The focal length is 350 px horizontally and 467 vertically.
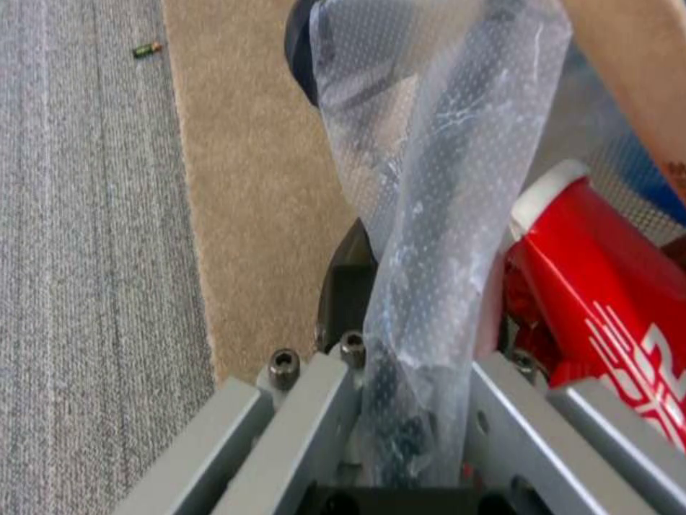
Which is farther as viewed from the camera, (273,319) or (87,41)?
(87,41)

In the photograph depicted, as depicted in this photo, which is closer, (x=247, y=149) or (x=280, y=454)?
(x=280, y=454)

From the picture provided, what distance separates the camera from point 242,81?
0.504 metres

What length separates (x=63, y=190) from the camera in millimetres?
461

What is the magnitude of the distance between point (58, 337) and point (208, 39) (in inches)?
14.30

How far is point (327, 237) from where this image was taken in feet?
1.422

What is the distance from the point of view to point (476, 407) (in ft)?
0.295

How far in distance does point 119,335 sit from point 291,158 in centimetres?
26.3

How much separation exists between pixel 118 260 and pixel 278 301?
207mm

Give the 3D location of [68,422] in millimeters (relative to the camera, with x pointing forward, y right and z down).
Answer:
(380, -302, 136)

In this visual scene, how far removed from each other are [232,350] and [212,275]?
75 mm

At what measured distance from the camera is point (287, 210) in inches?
17.55

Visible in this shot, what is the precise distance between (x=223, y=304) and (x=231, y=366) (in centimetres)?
5.6

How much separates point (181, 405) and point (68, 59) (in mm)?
439

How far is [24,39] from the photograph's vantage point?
532mm

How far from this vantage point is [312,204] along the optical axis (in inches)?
17.60

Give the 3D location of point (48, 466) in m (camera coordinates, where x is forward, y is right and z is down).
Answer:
(0.368, -0.313, 0.167)

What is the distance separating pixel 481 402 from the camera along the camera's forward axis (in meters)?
0.087

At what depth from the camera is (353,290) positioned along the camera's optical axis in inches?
5.00

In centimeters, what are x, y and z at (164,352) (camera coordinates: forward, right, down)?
(40.3, -20.6, 8.2)

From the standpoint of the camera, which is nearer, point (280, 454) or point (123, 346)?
point (280, 454)

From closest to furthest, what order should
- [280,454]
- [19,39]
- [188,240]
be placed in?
[280,454], [188,240], [19,39]

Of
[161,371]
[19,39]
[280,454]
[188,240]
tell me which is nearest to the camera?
[280,454]
